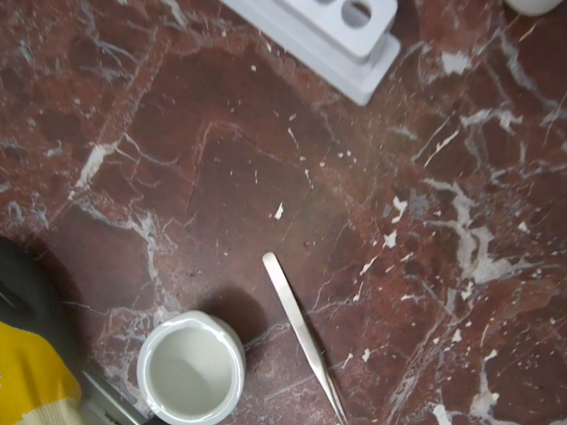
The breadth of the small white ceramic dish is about 7.1 centimeters.
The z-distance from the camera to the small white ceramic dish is 24.7 centimeters.
